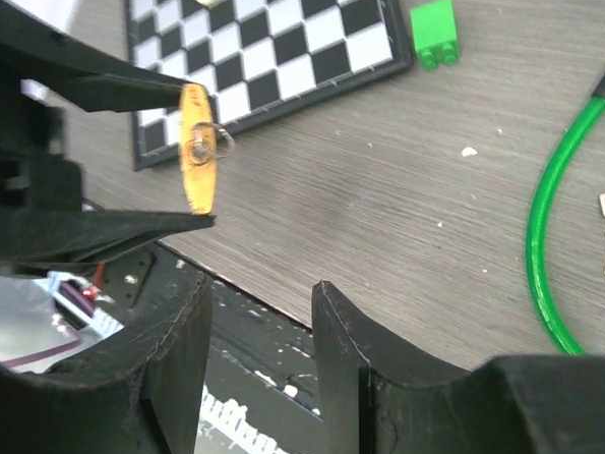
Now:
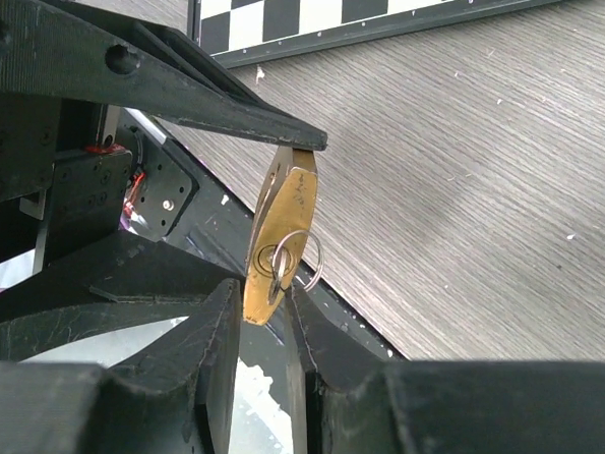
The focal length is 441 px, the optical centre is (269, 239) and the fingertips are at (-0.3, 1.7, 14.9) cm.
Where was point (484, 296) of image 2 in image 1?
[395, 284]
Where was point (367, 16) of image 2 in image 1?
[266, 103]
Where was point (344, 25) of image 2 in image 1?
[251, 113]
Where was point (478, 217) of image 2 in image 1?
[376, 226]
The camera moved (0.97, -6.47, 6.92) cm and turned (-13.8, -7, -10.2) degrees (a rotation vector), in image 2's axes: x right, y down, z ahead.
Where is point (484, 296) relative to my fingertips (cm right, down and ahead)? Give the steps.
In image 1: (395, 284)
Lens distortion: small
With the camera's turn undone = (395, 284) rotated by (13.8, 7, 10.2) degrees = (454, 205)
Shift in y = 205 - 296 = -91 px
Pixels from centre = 205 - 239 = -34 px
Depth = (focal length * move down - pixels from centre * move ahead) / shift = (441 * (-6.47) - (-34) * 6.92) / (-91) = (-2853.27 - (-235.28)) / (-91) = -2617.99 / (-91) = 28.8 cm
Right of the camera = (x - centre x) * depth / focal length = (484 - 269) * 28.8 / 441 = 14.0 cm
Down from the camera = (y - centre y) * depth / focal length = (296 - 239) * 28.8 / 441 = 3.7 cm
From the fingertips = (right, down, depth) - fingertips = (14.0, 3.7, 28.8) - (-0.3, 1.7, 14.9) = (14.3, 2.0, 13.9) cm
Would the fingertips close on that exact spot? no
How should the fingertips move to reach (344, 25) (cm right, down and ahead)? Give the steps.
In image 1: (251, 113)
Lens distortion: small
With the camera's turn undone = (251, 113) rotated by (13.8, 7, 10.2) degrees = (341, -10)
Shift in y = -10 - 25 = -35 px
Pixels from centre = -10 - 239 = -249 px
Depth = (focal length * move down - pixels from centre * move ahead) / shift = (441 * (-6.47) - (-249) * 6.92) / (-35) = (-2853.27 - (-1723.08)) / (-35) = -1130.19 / (-35) = 32.3 cm
Right of the camera = (x - centre x) * depth / focal length = (344 - 269) * 32.3 / 441 = 5.5 cm
Down from the camera = (y - centre y) * depth / focal length = (25 - 239) * 32.3 / 441 = -15.7 cm
From the fingertips = (right, down, depth) - fingertips = (5.5, -15.7, 32.3) - (-0.3, 1.7, 14.9) = (5.8, -17.4, 17.4) cm
Would the fingertips close on that exact spot? no
